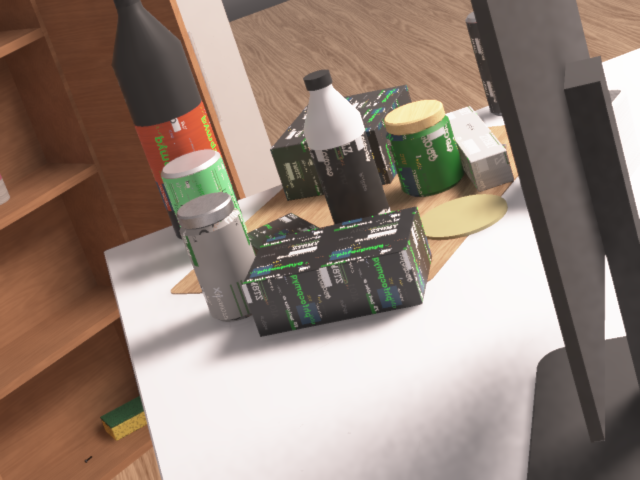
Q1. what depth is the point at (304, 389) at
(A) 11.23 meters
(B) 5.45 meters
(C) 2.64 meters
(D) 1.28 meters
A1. D

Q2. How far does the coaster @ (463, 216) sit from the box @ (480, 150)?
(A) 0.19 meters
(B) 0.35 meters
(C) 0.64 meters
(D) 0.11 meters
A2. D

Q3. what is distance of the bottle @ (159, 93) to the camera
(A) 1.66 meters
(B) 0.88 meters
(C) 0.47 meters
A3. A

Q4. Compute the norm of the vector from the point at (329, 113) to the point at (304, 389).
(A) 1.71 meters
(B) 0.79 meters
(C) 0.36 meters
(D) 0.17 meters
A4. C

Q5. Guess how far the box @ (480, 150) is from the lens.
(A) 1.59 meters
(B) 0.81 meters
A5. A

